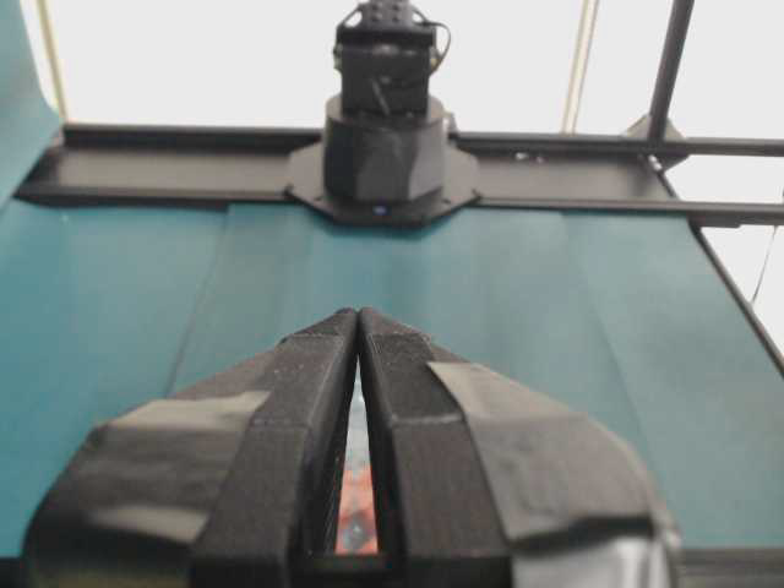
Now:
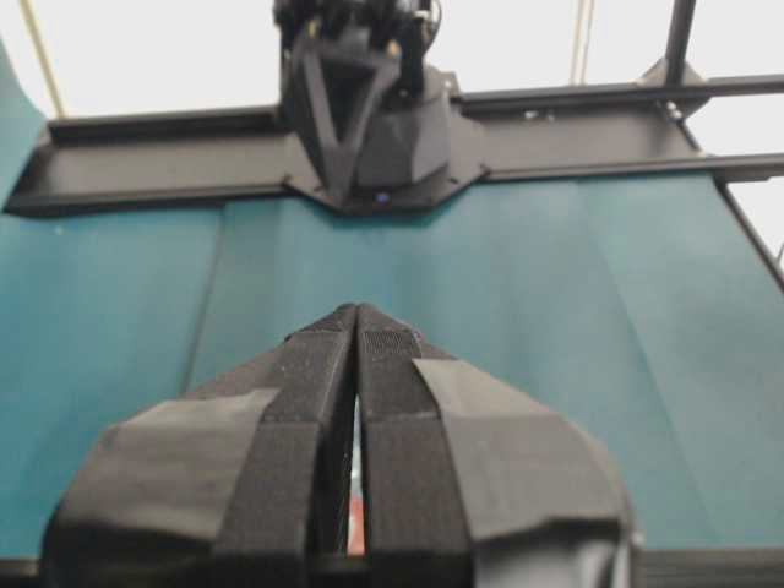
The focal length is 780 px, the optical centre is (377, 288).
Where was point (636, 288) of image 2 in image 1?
[612, 307]
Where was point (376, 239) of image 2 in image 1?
[371, 248]
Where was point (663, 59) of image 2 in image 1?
[647, 115]
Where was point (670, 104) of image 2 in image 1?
[652, 157]
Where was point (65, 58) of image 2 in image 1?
[75, 79]
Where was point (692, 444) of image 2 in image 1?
[658, 441]
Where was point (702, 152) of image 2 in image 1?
[679, 199]
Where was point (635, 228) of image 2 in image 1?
[614, 257]
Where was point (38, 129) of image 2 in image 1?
[54, 130]
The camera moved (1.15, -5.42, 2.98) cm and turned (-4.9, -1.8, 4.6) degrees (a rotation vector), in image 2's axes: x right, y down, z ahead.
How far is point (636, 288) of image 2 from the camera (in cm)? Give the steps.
Same point in image 1: (612, 307)
Lens distortion: small
Corrected for the turn = (612, 307) rotated by (4.9, 1.8, -4.6) degrees = (638, 220)
Parallax in y = 220 - 288 = -68 px
Pixels from centre = 220 - 288 = -68 px
Depth = (focal length * move down - pixels from centre * move ahead) / parallax = (780 * (-5.42) - (-68) * 2.98) / (-68) = (-4227.6 - (-202.64)) / (-68) = -4024.96 / (-68) = 59.2 cm
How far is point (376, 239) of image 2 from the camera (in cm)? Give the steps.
Same point in image 1: (371, 248)
Lens distortion: small
Corrected for the turn = (371, 248) rotated by (4.9, 1.8, -4.6) degrees = (390, 180)
Parallax in y = 180 - 239 = -59 px
Pixels from centre = 180 - 288 = -108 px
Depth = (focal length * move down - pixels from centre * move ahead) / parallax = (780 * (-5.42) - (-108) * 2.98) / (-59) = (-4227.6 - (-321.84)) / (-59) = -3905.76 / (-59) = 66.2 cm
